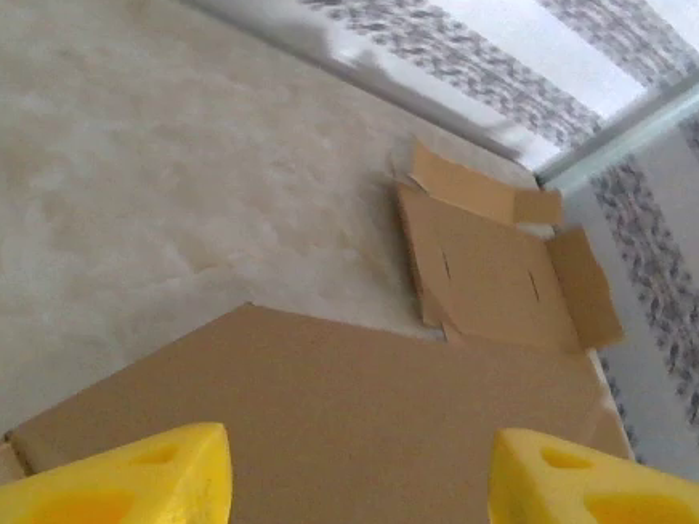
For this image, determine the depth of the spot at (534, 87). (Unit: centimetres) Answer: About 74.5 cm.
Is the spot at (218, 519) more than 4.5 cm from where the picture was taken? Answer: Yes.
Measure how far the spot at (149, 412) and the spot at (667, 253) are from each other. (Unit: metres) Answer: About 0.683 m.
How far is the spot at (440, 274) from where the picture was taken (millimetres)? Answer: About 591 mm.
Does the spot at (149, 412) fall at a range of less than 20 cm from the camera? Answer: No.
